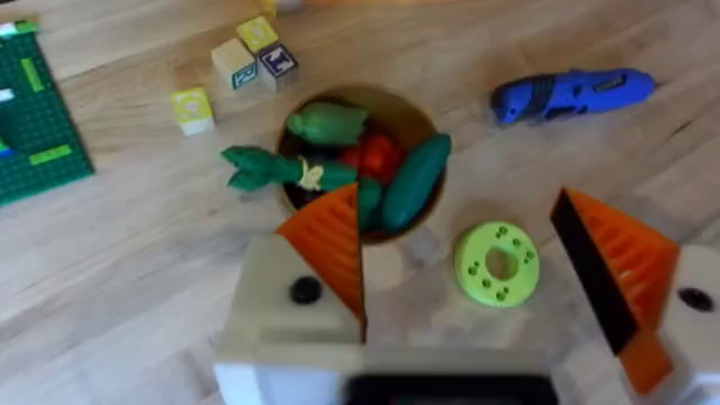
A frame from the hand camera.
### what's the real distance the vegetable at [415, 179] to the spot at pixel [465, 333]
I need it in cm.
Around 18.1 cm

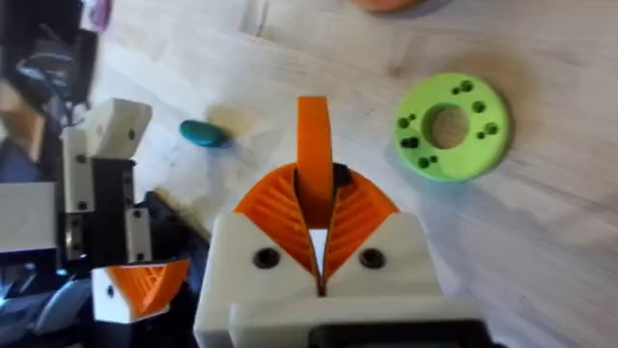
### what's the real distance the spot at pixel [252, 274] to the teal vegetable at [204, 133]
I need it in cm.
Around 36.1 cm

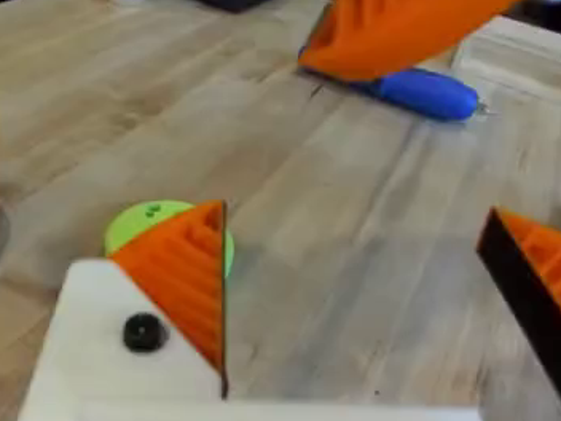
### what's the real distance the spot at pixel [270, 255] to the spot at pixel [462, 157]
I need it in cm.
Around 27.8 cm

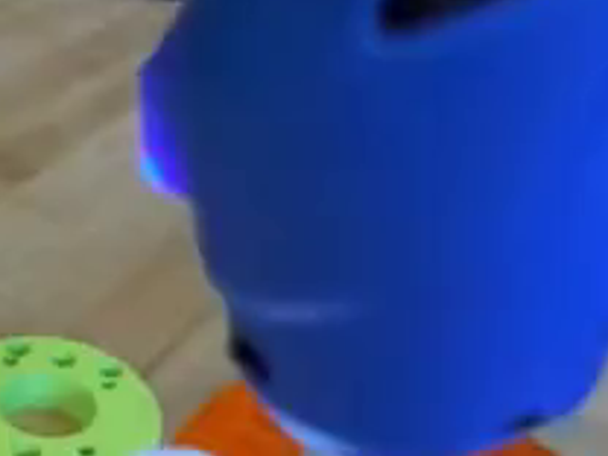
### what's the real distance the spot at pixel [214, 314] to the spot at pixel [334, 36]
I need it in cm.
Around 43.6 cm

